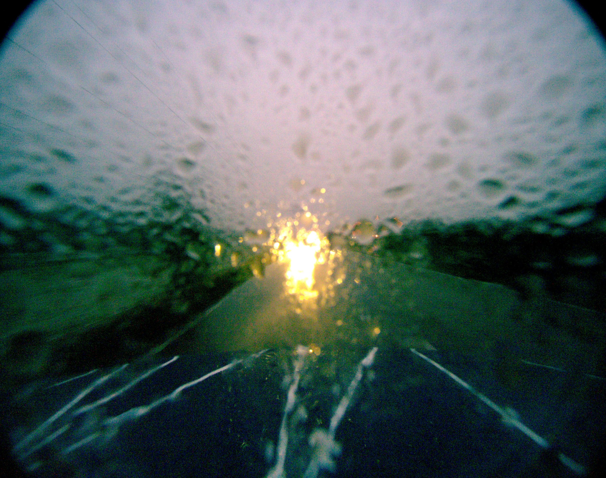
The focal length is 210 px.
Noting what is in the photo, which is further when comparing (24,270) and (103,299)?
(24,270)

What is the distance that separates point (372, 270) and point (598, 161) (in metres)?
11.8

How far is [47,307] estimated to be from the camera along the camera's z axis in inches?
632

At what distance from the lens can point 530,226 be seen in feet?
33.3

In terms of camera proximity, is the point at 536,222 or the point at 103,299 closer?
the point at 536,222

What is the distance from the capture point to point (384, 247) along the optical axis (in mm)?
43224

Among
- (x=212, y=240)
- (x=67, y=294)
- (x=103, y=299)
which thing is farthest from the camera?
(x=67, y=294)

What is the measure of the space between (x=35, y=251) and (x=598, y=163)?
132362 mm

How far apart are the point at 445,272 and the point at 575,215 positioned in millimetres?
5405

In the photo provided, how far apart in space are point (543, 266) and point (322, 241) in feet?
220

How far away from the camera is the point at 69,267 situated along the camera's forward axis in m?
38.7

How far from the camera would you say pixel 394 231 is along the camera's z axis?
46577 mm

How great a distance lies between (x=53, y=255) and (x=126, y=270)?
51.5 meters

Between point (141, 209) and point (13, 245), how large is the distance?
378 ft

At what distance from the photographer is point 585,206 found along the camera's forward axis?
8.35 m

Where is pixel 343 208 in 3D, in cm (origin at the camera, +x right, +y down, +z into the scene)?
(55, -46, 301)

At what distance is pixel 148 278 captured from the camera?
2742 cm

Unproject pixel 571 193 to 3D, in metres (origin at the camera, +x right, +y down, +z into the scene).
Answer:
(10.33, -1.85, 8.22)

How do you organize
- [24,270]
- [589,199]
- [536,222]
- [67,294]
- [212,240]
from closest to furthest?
1. [589,199]
2. [536,222]
3. [212,240]
4. [67,294]
5. [24,270]

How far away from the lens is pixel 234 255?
63380 millimetres

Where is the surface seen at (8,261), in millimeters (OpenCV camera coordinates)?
(-65905, 4373, 47405)

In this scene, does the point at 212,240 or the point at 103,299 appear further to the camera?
the point at 103,299

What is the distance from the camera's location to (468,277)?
32.7 feet
